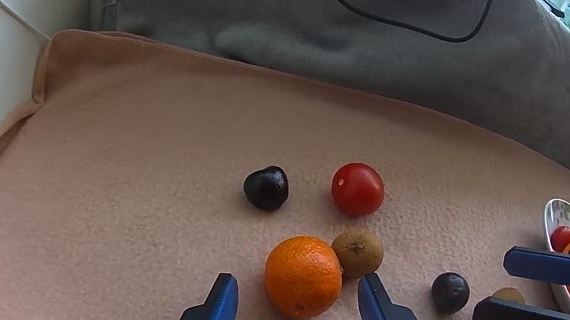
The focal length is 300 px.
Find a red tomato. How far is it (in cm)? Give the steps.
Position in the image: (357, 189)
Edge pixels: (358, 162), (358, 217)
Size in pixels = 217 - 162 = 55 px
Actual size ≈ 3.3 cm
Depth = focal length * actual size / size in pixels = 300 * 3.3 / 55 = 18.0 cm
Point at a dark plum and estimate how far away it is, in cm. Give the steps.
Position in the image: (266, 188)
Edge pixels: (246, 198), (288, 182)
Size in pixels = sqrt((288 - 246)^2 + (198 - 182)^2) = 45 px
Actual size ≈ 2.5 cm
Depth = focal length * actual size / size in pixels = 300 * 2.5 / 45 = 16.7 cm
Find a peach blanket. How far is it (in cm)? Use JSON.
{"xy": [107, 220], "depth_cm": 13.6}
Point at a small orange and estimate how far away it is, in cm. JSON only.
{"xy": [303, 276], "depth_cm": 11.8}
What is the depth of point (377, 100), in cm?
27.8
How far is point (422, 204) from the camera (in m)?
0.209
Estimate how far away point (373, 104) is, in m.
0.274
